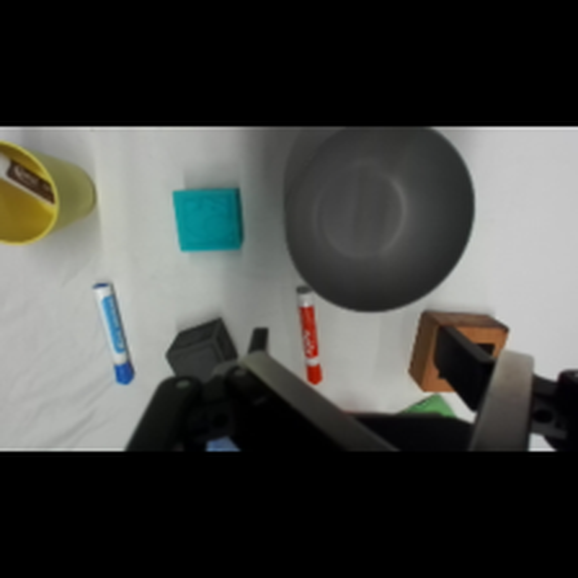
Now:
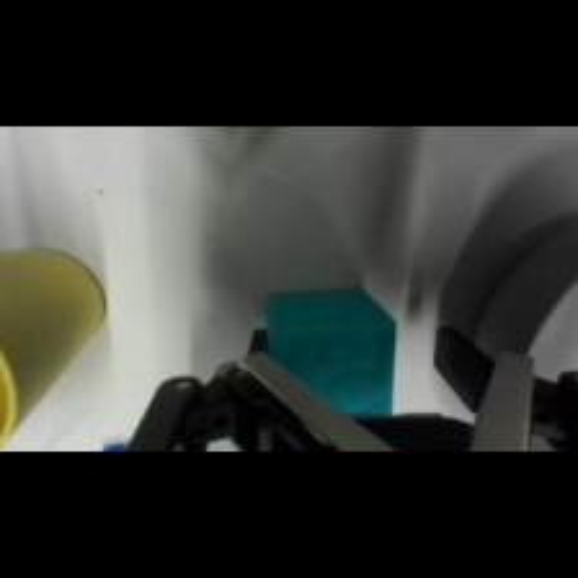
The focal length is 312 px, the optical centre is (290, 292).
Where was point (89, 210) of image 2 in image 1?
[86, 140]
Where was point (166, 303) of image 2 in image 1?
[130, 195]
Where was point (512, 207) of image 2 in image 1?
[317, 141]
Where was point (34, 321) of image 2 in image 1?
[64, 180]
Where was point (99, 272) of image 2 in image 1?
[92, 176]
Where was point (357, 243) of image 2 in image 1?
[234, 161]
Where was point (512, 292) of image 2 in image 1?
[304, 181]
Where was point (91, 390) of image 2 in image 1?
[89, 249]
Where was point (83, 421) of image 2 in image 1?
[85, 269]
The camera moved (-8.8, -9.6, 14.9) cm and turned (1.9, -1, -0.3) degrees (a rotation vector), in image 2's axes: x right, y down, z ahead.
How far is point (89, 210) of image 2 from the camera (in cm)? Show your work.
Same point in image 1: (86, 140)
Lens distortion: small
Corrected for the turn = (86, 140) rotated by (-1.9, 1, 0.3) degrees = (97, 153)
Parallax in y = 153 − 210 = -57 px
Pixels from centre = 153 − 292 = -139 px
Depth = (focal length × move down − pixels from centre × move ahead) ÷ parallax = (312 × (-9.6) − (-139) × 14.9) ÷ (-57) = (-2995.2 − (-2071.1)) ÷ (-57) = -924.1 ÷ (-57) = 16.2 cm
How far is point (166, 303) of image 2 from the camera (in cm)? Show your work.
Same point in image 1: (130, 195)
Lens distortion: small
Corrected for the turn = (130, 195) rotated by (-1.9, 1, 0.3) degrees = (139, 206)
Parallax in y = 206 − 303 = -97 px
Pixels from centre = 206 − 292 = -86 px
Depth = (focal length × move down − pixels from centre × move ahead) ÷ parallax = (312 × (-9.6) − (-86) × 14.9) ÷ (-97) = (-2995.2 − (-1281.4)) ÷ (-97) = -1713.8 ÷ (-97) = 17.7 cm
